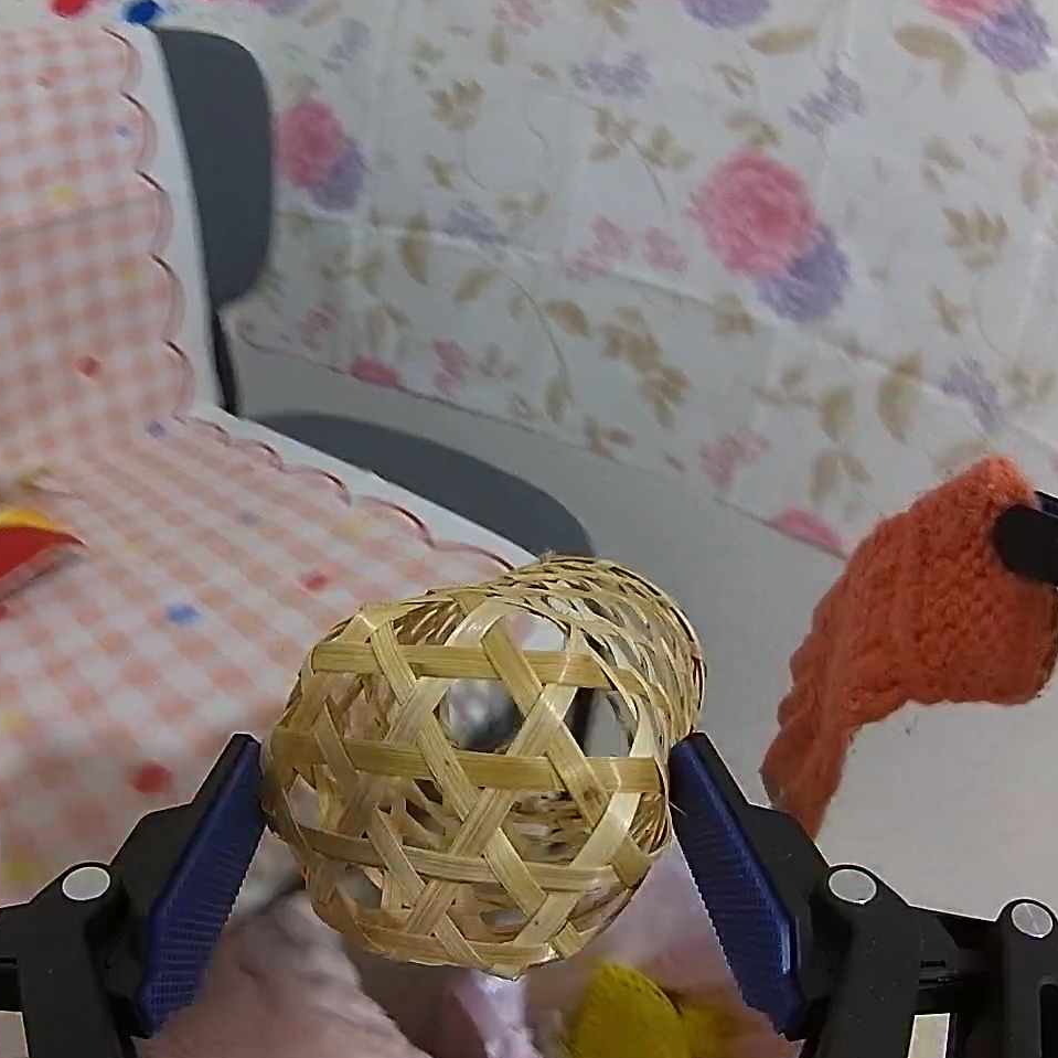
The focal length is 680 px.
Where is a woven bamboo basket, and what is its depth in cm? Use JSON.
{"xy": [438, 850], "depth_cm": 9.9}
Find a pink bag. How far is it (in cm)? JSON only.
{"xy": [500, 1024], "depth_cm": 33.4}
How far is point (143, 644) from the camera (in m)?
0.297
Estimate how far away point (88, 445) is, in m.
0.470
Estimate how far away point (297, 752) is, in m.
0.109
